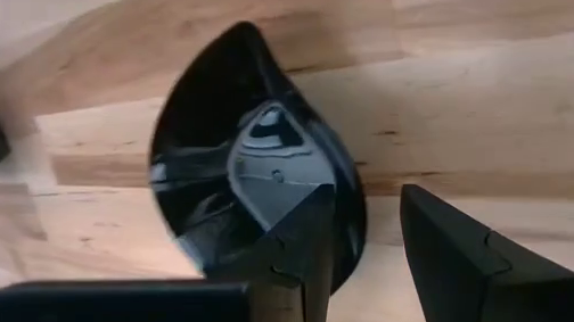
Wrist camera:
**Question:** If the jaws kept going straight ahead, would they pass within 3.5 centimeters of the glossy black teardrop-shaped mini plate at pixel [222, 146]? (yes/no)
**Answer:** No.

